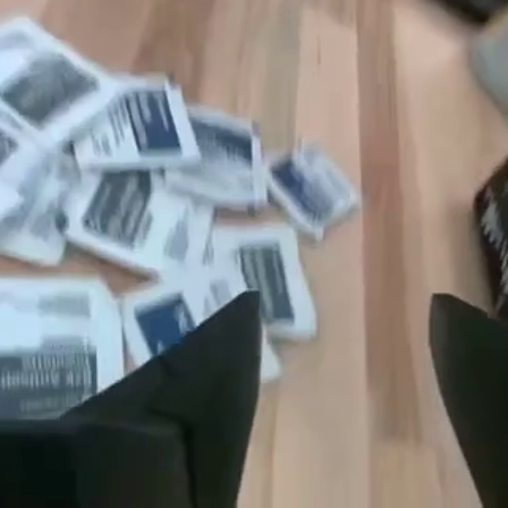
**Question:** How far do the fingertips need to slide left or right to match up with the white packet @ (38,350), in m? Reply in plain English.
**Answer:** With respect to the gripper tips, the lateral displacement of the white packet @ (38,350) is 0.09 m left.

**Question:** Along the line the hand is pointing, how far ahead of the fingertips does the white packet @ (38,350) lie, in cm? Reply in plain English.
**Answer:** The axial distance from the jaws to the white packet @ (38,350) is 4 cm.

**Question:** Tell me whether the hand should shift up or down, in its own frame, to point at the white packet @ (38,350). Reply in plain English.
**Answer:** In gripper coordinates, the vertical direction toward the white packet @ (38,350) is down.

